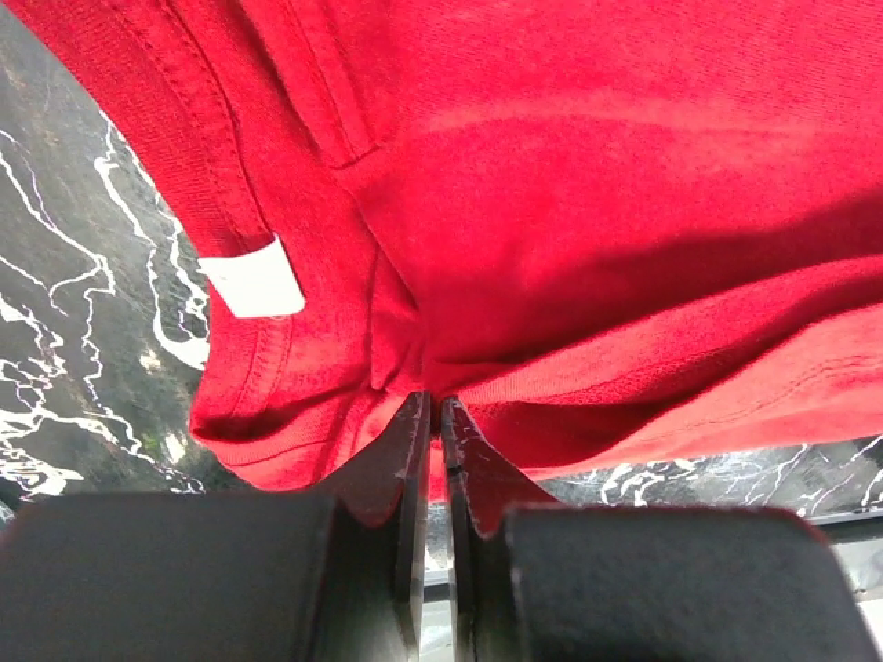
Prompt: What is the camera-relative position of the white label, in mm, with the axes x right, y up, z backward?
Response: (-51, 14, -147)

